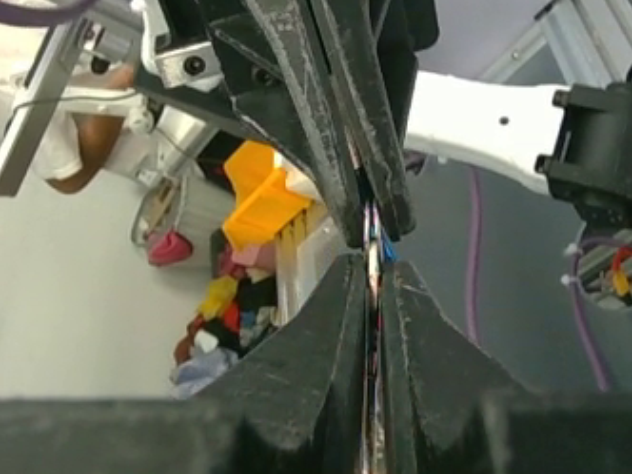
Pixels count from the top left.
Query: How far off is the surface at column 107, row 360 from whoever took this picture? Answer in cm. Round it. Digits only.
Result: 254
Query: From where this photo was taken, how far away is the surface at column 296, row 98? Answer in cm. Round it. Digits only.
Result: 15
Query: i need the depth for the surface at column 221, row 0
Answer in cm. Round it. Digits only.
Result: 19
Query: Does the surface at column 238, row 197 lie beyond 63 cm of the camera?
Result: Yes.
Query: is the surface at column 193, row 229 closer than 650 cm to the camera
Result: Yes.
